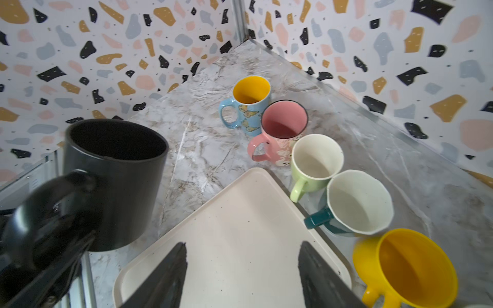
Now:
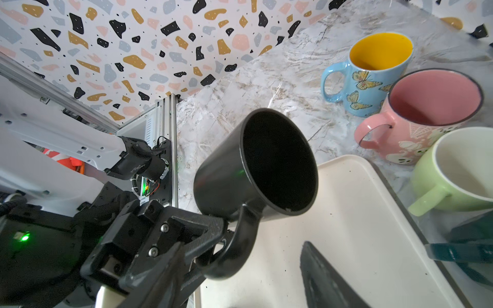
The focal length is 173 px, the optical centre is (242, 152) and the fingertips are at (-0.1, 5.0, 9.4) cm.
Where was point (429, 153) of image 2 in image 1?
[291, 156]
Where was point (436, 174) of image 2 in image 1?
[296, 170]
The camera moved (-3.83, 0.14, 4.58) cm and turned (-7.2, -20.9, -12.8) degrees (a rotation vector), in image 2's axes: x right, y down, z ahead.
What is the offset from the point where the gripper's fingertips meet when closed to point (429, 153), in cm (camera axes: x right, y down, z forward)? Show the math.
Match in image 1: (291, 156)
Lens distortion: small
With the camera's turn undone = (291, 156) rotated by (7.2, 20.9, 12.8) degrees = (371, 154)
Parallax in x = 371 - 429 = -58 px
Pixels from centre = 371 - 242 = 129 px
Depth = (focal length × move right - pixels from centre × move ahead) / parallax = (173 × (-3.83) - 129 × 4.58) / (-58) = (-662.59 - 590.82) / (-58) = -1253.41 / (-58) = 21.6 cm
Right of the camera = (x - centre x) × depth / focal length = (429 - 242) × 21.6 / 173 = 23.3 cm
Down from the camera = (y - centre y) × depth / focal length = (153 - 152) × 21.6 / 173 = 0.1 cm
From the fingertips = (right, down, depth) - fingertips = (23.3, 0.1, 21.6) - (-0.1, 5.0, 9.4) = (23.4, -4.9, 12.2) cm
Between the fingers? no
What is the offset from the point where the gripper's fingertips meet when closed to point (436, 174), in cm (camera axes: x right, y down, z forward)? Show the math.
Match in image 1: (296, 170)
Lens distortion: small
With the camera's turn undone = (296, 170) rotated by (7.2, 20.9, 12.8) degrees = (372, 171)
Parallax in x = 372 - 436 = -64 px
Pixels from centre = 372 - 242 = 130 px
Depth = (focal length × move right - pixels from centre × move ahead) / parallax = (173 × (-3.83) - 130 × 4.58) / (-64) = (-662.59 - 595.4) / (-64) = -1257.99 / (-64) = 19.7 cm
Right of the camera = (x - centre x) × depth / focal length = (436 - 242) × 19.7 / 173 = 22.1 cm
Down from the camera = (y - centre y) × depth / focal length = (174 - 152) × 19.7 / 173 = 2.5 cm
From the fingertips = (right, down, depth) - fingertips = (22.1, 2.5, 19.7) - (-0.1, 5.0, 9.4) = (22.2, -2.5, 10.3) cm
Between the fingers? no
